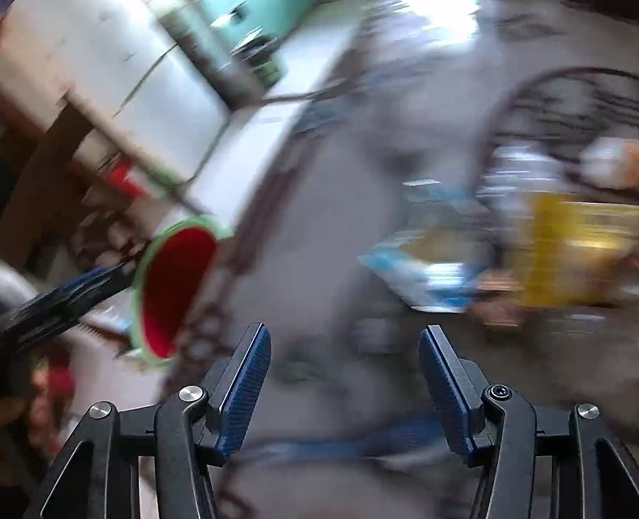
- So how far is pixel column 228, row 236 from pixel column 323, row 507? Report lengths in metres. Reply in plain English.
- approx 0.287 m
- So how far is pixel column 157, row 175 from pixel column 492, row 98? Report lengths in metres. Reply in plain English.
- approx 0.643 m
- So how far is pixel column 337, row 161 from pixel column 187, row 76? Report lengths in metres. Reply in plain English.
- approx 1.606 m
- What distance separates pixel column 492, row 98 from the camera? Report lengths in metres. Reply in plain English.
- The depth is 0.287 m.
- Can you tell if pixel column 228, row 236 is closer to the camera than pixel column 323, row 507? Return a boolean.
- False
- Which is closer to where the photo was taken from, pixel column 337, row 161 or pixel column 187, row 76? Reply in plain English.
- It's pixel column 337, row 161.
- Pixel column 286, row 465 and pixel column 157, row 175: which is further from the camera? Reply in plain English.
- Pixel column 157, row 175 lies farther out.
